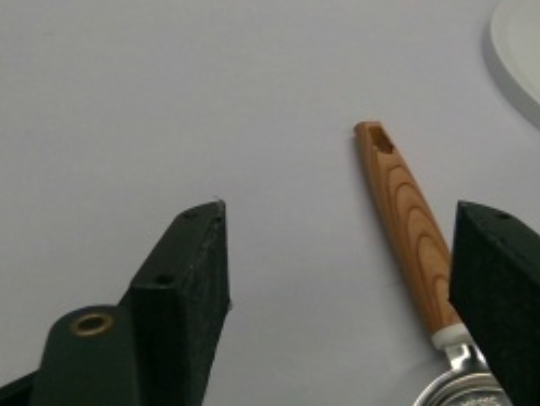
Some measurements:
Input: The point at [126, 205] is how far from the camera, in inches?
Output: 8.3
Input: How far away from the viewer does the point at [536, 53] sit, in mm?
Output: 295
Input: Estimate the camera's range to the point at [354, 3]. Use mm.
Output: 333
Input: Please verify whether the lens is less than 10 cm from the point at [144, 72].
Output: No
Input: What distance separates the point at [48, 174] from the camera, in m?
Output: 0.221
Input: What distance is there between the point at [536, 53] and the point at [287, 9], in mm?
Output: 165
